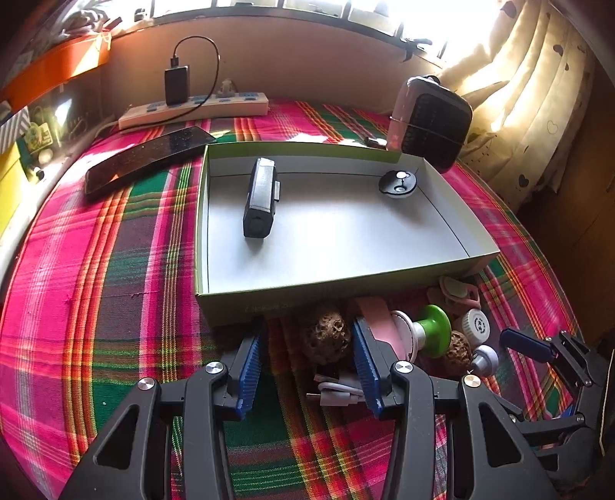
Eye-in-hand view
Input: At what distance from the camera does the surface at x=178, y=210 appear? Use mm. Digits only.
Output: 168
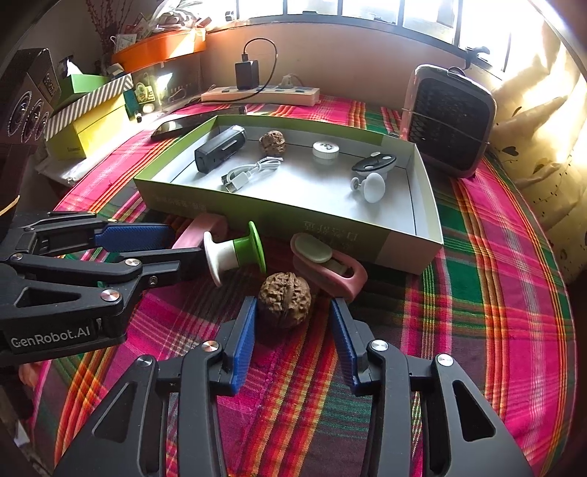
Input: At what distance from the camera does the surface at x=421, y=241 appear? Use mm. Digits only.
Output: 116
